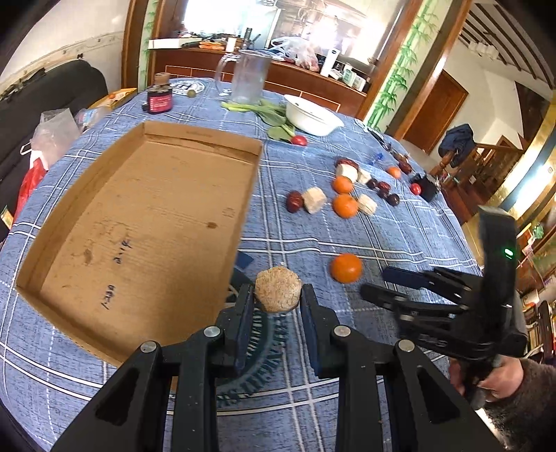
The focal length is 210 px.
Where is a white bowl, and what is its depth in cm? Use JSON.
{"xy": [304, 113], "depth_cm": 38.9}
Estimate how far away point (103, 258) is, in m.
0.158
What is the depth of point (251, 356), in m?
0.156
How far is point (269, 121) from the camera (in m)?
0.425
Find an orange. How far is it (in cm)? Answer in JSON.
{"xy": [346, 267], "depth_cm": 21.6}
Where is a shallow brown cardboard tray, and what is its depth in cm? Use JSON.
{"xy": [130, 261], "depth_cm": 16.8}
